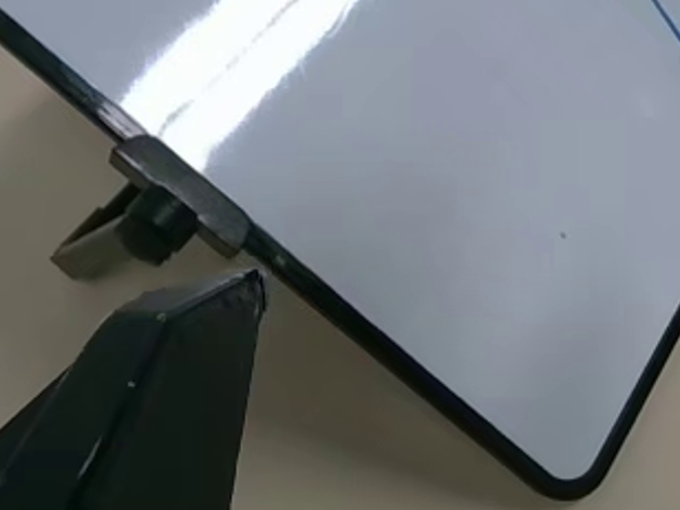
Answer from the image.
From the lens, the small black knob located at [140, 224] is about 16 cm away.
The distance between the lens and the spot at pixel [502, 210] is 18 cm.
As the crow flies, the small black knob located at [140, 224] to the spot at pixel [140, 372] is 9 cm.
